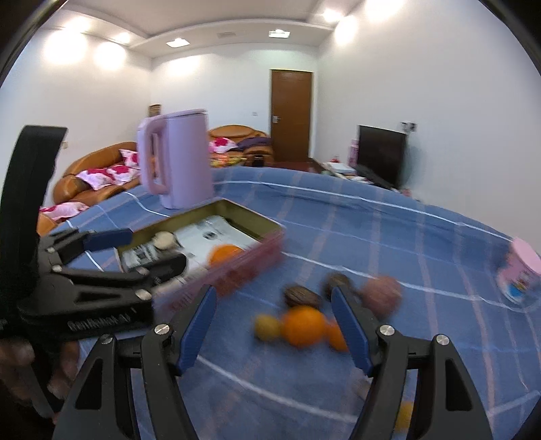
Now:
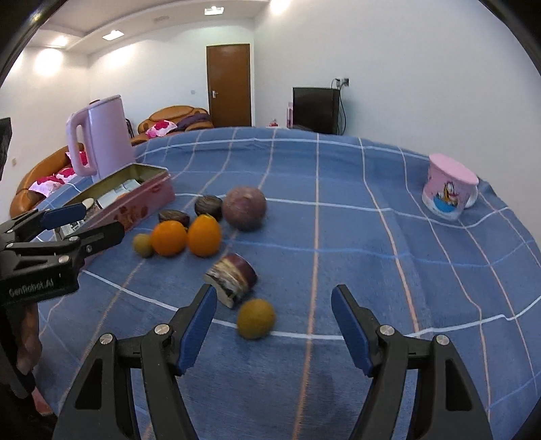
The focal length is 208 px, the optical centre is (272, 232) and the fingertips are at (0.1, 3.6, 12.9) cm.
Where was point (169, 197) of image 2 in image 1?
[279, 258]
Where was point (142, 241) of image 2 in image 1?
[269, 327]
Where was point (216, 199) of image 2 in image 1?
[346, 279]
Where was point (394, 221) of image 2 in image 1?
[484, 312]
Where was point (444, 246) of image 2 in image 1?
[513, 334]
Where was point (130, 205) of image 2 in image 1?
[241, 268]
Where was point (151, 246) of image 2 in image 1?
[283, 336]
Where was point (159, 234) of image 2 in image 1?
[295, 325]
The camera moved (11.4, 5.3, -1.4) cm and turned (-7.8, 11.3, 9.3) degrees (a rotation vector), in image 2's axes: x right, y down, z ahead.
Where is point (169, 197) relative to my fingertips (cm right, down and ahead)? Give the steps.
Match in image 1: (279, 258)
Lens distortion: too large to triangulate
Estimated depth ≈ 28.6 cm
Right of the camera ≈ -15.7 cm
Down from the camera ≈ -5.4 cm
From the fingertips = (right, down, depth) − fingertips = (-15.7, -5.4, 28.6) − (0.1, 3.6, 12.9) = (-15.8, -9.0, 15.7) cm
Between the fingers? no
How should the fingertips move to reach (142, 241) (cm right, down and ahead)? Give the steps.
Match in image 1: (269, 327)
Lens distortion: too large to triangulate
Estimated depth ≈ 19.0 cm
Right of the camera ≈ -13.9 cm
Down from the camera ≈ 0.9 cm
From the fingertips = (right, down, depth) − fingertips = (-13.9, 0.9, 19.0) − (0.1, 3.6, 12.9) = (-14.0, -2.7, 6.1) cm
Between the fingers? no
